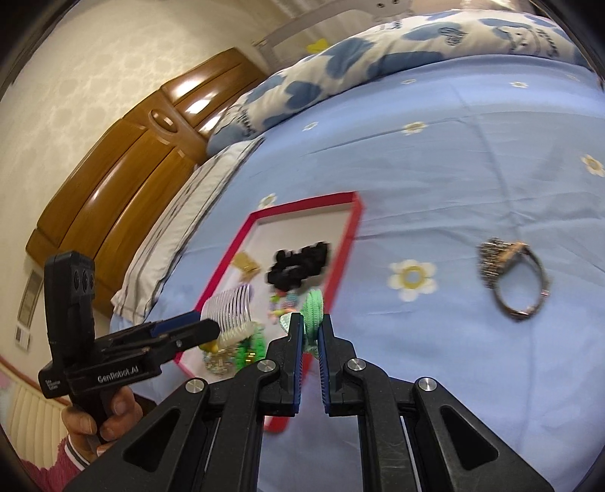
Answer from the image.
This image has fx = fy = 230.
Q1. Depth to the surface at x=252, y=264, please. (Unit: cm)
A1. I'd say 33.2 cm.

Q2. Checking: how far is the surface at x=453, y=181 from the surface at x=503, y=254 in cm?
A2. Just about 12.9 cm.

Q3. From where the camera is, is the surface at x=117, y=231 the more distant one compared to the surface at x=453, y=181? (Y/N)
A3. Y

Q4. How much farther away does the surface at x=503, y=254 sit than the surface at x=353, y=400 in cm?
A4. Approximately 8.5 cm.

